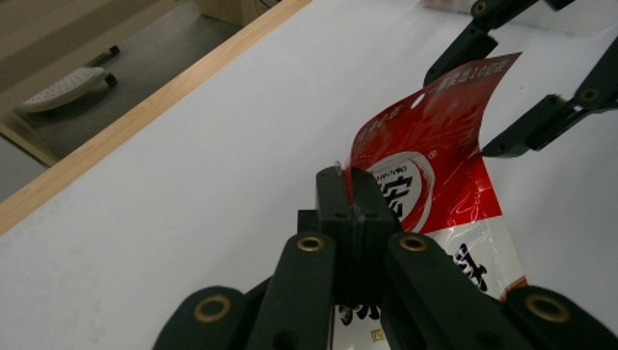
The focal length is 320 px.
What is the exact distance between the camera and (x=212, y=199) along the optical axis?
11.73 inches

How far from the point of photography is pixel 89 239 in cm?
29.8

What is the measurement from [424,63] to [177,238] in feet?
1.033

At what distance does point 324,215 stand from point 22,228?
38.5cm

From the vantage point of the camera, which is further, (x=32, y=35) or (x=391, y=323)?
(x=32, y=35)

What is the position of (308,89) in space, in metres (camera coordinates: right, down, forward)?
(-0.001, -0.099, 0.366)

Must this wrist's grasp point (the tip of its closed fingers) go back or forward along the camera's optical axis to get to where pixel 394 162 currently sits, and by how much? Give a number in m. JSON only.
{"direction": "forward", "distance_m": 0.035}

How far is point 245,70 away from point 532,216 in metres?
0.350

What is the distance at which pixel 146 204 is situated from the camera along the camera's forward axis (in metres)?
0.310

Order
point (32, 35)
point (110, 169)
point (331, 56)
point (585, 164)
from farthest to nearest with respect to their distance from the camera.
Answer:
point (32, 35)
point (331, 56)
point (110, 169)
point (585, 164)

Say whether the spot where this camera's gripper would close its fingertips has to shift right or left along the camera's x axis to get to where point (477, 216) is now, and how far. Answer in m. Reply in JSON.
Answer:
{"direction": "right", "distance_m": 0.086}

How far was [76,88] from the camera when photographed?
4.977 feet

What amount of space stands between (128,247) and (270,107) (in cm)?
20.0

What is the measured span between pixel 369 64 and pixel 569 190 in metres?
0.231

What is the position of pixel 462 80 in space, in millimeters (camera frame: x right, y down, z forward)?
(61, -37, 125)

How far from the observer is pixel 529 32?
349mm

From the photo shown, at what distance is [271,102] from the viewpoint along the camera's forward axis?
364 mm

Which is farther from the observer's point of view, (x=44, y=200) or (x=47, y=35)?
(x=47, y=35)

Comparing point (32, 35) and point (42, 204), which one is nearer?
point (42, 204)

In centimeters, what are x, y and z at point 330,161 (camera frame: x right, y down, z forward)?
(1.9, -1.3, 29.8)

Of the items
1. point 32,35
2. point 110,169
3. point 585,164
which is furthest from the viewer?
point 32,35

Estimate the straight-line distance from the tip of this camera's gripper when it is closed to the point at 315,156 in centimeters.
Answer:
19.2

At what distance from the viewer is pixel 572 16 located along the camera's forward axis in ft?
1.063

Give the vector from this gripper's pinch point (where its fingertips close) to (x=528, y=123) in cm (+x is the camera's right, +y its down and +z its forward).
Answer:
(9.0, -3.1, 2.9)

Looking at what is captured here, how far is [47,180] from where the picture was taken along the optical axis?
387mm

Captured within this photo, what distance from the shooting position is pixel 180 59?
5.555 feet

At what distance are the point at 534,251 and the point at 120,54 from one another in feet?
7.238
